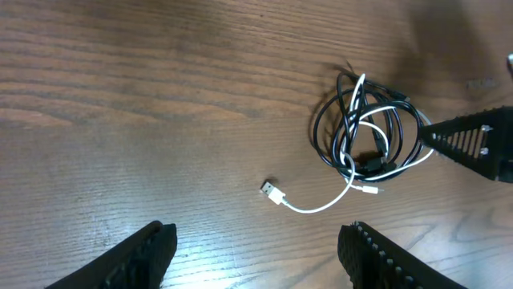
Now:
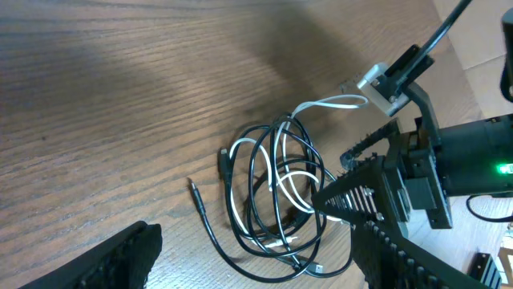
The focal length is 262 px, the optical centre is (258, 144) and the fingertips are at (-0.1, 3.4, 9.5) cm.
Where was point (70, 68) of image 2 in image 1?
out of view
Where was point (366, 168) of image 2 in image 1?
[493, 113]
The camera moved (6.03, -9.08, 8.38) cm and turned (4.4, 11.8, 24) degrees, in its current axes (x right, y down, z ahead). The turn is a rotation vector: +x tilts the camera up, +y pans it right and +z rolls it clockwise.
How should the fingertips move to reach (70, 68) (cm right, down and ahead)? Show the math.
Same point in image 1: out of view, so can't triangulate
Depth ≈ 22.1 cm
Right of the camera ≈ -16.1 cm
Down from the camera ≈ -6.5 cm
From the fingertips = (right, down, depth) − fingertips = (-16.1, -6.5, 22.1) − (-0.1, 3.4, 9.5) = (-16.0, -9.9, 12.6) cm
Between the fingers? no
